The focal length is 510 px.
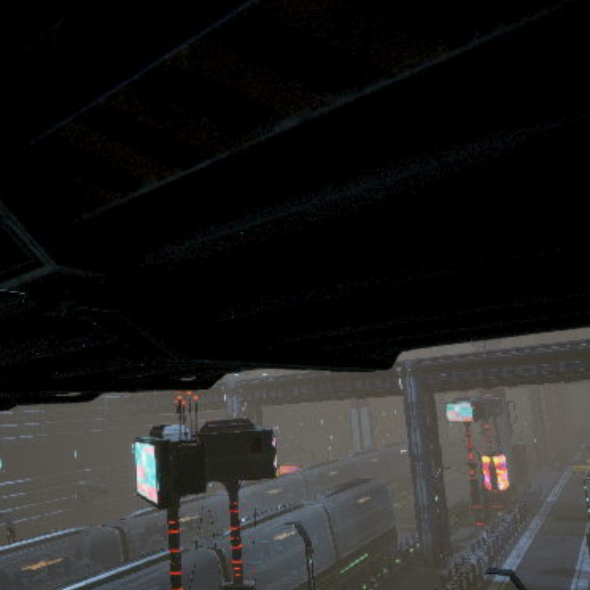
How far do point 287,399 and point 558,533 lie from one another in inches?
808

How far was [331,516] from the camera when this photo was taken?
1032 inches

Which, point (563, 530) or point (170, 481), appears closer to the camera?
point (170, 481)

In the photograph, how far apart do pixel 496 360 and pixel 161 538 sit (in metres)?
20.2

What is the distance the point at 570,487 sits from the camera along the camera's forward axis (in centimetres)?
5049

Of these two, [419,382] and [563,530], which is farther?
[563,530]

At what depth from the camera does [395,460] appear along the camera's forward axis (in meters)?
51.4

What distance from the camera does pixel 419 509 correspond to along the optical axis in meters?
29.3

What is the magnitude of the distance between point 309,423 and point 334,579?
4770 centimetres

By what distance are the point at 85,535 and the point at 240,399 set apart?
16996 millimetres

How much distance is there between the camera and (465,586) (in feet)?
81.0

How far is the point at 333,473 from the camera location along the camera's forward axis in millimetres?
39493

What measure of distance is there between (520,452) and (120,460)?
40.8 meters

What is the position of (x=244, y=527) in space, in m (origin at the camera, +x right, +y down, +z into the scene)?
(-2.19, 9.84, 20.53)

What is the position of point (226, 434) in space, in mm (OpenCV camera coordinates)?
(-1964, 3971, 13923)

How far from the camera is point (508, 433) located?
49.0m

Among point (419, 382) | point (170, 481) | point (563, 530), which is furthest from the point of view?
point (563, 530)

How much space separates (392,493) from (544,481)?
18.6m

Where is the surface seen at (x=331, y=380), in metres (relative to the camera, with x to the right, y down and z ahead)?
(2.30, 5.76, 33.44)

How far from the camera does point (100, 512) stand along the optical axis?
40.1m

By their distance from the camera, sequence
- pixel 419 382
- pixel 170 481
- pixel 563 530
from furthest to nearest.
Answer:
pixel 563 530, pixel 419 382, pixel 170 481

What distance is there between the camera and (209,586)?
703 inches
